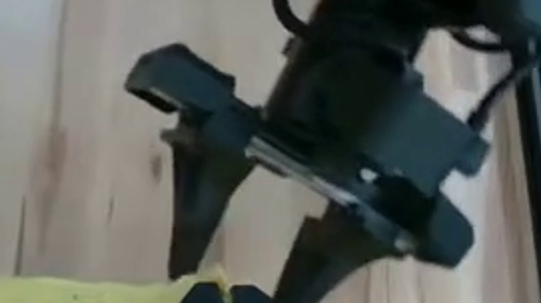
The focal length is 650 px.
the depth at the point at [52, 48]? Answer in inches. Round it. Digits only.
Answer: 17
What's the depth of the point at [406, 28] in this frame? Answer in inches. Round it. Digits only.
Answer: 12
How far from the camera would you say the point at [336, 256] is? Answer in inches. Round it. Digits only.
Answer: 13
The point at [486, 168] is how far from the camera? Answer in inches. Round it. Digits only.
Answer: 20
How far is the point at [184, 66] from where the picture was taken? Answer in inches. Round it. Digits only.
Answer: 11
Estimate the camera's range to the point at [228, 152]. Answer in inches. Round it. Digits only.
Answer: 11
